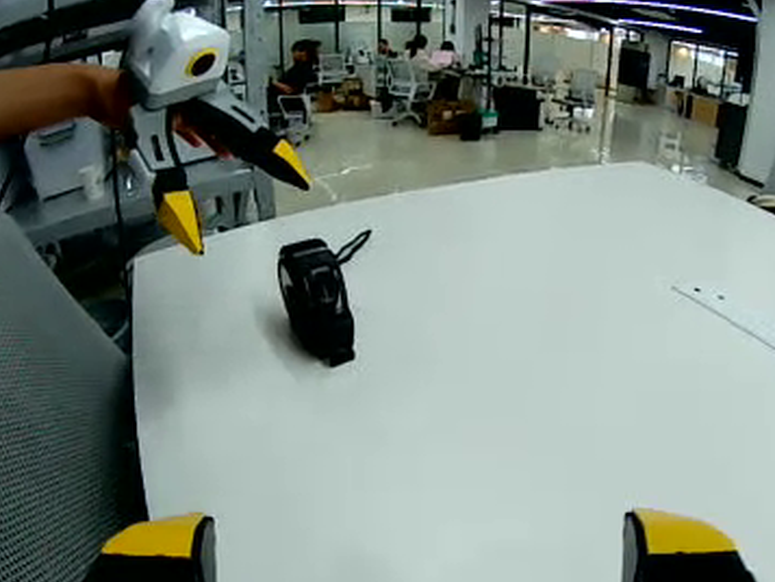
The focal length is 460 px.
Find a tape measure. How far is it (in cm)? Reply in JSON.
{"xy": [315, 298], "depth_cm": 36.5}
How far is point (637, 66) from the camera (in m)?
5.25
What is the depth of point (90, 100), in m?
0.28
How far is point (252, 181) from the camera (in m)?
1.03
